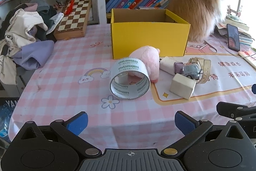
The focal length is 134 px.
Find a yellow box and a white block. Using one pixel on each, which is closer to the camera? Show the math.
Yellow box: at (149, 37), depth ≈ 36.7 cm
White block: at (182, 85), depth ≈ 27.5 cm
Depths: 27.5 < 36.7
Closer to the camera: white block
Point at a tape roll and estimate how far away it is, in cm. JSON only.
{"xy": [130, 80], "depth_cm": 33.5}
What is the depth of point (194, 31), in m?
0.498
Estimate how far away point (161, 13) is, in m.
0.512
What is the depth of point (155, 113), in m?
0.263
